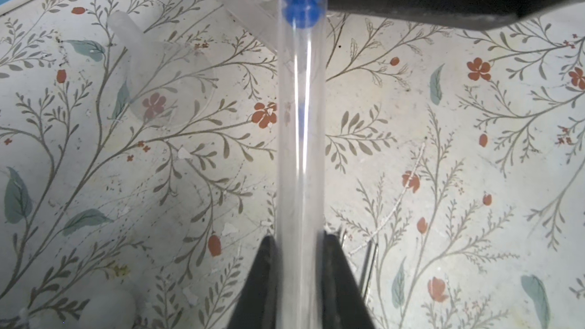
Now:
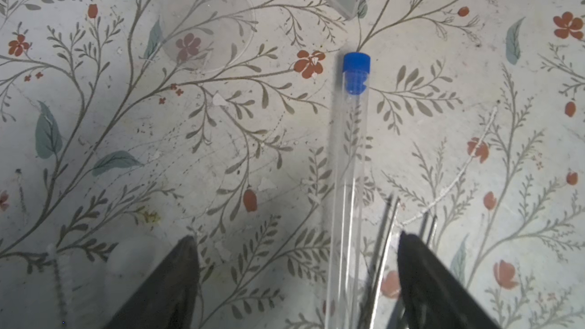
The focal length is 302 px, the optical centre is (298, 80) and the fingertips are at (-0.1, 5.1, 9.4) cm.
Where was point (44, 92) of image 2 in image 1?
[13, 158]
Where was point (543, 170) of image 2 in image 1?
[464, 194]
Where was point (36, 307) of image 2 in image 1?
out of view
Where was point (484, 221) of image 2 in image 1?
[418, 244]
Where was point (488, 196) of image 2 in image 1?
[421, 221]
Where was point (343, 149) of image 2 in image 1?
[296, 191]
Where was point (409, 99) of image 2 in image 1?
[352, 141]
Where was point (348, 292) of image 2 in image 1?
[300, 323]
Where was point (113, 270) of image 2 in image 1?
[85, 327]
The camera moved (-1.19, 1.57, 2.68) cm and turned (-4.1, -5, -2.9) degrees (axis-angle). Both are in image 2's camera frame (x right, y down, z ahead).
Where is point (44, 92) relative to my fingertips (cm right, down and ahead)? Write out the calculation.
Match in image 1: (13, 158)
Lens distortion: small, but non-square pixels can throw off triangulation
Depth ~ 17.9 cm
Right of the camera = (x - centre x) * depth / focal length = (44 - 298) * 17.9 / 302 = -15.1 cm
Down from the camera = (y - centre y) * depth / focal length = (92 - 80) * 17.9 / 302 = 0.7 cm
Offset = (right, down, depth) - fingertips = (-15.1, 0.7, 17.9) - (-0.1, 5.1, 9.4) = (-15.0, -4.4, 8.5) cm
Between the fingers? no
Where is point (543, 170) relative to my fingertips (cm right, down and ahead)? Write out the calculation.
Match in image 1: (464, 194)
Lens distortion: small
Corrected for the turn = (464, 194) rotated by (4.1, 5, 2.9) degrees = (489, 184)
Parallax in x = 489 - 543 = -54 px
Pixels from centre = 489 - 298 = 191 px
Depth = (focal length * move right - pixels from centre * move ahead) / parallax = (302 * (-1.19) - 191 * 2.68) / (-54) = (-359.38 - 511.88) / (-54) = -871.26 / (-54) = 16.1 cm
Right of the camera ~ 13.1 cm
Down from the camera ~ 4.5 cm
Offset = (right, down, depth) - fingertips = (13.1, 4.5, 16.1) - (-0.1, 5.1, 9.4) = (13.2, -0.6, 6.7) cm
Between the fingers? no
